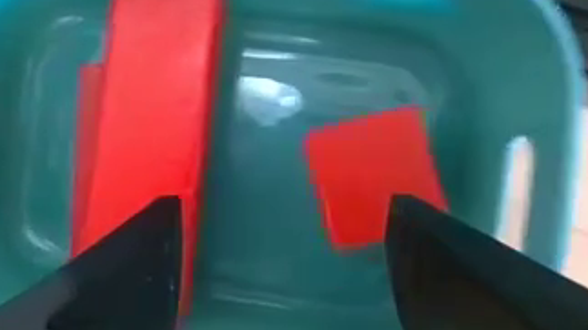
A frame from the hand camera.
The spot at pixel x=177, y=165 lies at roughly 0.154 metres from the camera.
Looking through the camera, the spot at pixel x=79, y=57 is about 0.181 metres away.
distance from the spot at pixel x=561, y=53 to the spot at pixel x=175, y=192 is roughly 0.096 metres
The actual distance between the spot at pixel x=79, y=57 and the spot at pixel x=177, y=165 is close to 0.058 metres.
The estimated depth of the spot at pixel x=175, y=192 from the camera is 0.155 metres.
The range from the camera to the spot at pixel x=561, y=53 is 0.127 metres.
